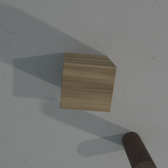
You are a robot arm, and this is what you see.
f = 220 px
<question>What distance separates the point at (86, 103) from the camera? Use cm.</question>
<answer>From the lens, the point at (86, 103) is about 21.9 cm away.</answer>
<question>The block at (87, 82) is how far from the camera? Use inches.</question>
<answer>The distance between the lens and the block at (87, 82) is 8.4 in.</answer>
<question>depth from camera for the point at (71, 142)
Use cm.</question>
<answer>The point at (71, 142) has a depth from the camera of 30.2 cm.</answer>
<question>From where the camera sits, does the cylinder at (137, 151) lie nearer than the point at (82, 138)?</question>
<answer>Yes</answer>
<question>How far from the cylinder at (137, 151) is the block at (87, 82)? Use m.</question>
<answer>The block at (87, 82) and the cylinder at (137, 151) are 0.108 m apart.</answer>
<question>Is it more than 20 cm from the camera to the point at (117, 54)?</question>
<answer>Yes</answer>
